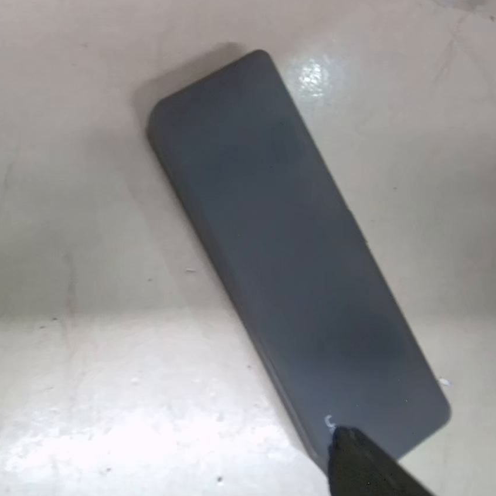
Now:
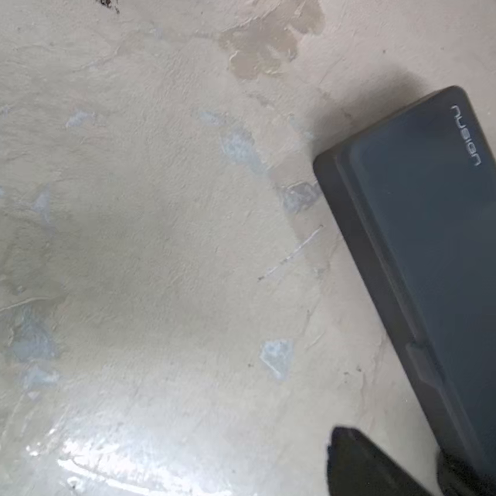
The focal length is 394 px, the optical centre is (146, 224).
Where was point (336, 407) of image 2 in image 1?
[41, 359]
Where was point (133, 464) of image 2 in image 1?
out of view
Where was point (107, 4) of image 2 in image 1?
out of view
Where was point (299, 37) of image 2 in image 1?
out of view
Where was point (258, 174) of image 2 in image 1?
out of view
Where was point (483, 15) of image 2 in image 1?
out of view
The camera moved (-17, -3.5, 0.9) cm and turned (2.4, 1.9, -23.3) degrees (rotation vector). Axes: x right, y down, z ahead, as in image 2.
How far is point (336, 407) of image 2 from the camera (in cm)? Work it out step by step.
Same point in image 1: (41, 359)
Lens distortion: small, but non-square pixels can throw off triangulation
Estimated depth ~ 18.3 cm
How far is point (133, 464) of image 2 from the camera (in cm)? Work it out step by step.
Same point in image 1: out of view, so can't triangulate
Estimated depth ~ 16.5 cm
